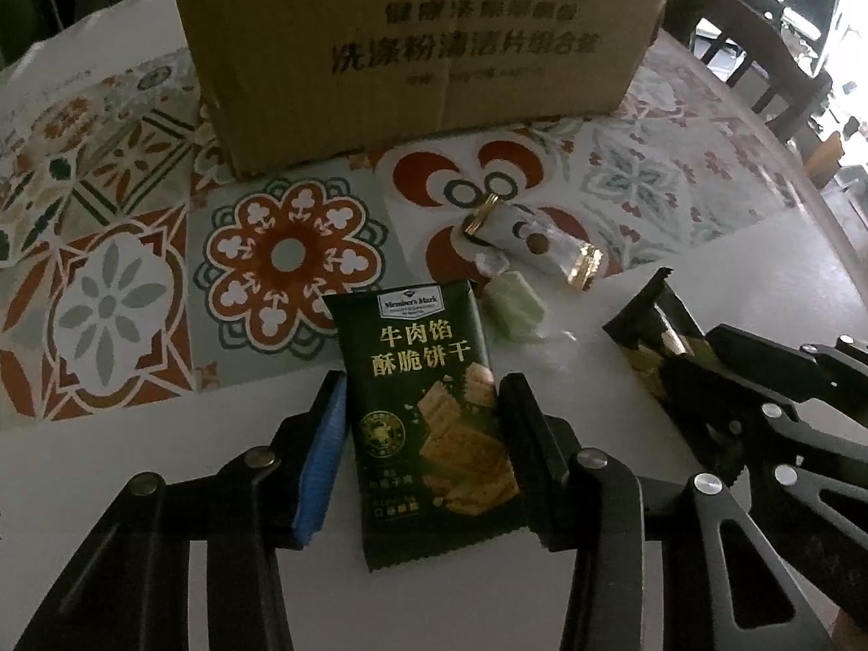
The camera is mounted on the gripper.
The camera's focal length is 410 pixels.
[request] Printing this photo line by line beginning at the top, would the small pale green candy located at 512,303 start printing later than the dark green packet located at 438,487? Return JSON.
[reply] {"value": "no"}
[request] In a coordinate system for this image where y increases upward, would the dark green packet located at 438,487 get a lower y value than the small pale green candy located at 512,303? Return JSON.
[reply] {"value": "yes"}
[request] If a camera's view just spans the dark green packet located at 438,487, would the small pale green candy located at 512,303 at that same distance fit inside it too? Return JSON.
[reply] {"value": "yes"}
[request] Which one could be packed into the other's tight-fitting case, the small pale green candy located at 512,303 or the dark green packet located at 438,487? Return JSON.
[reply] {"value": "the small pale green candy"}
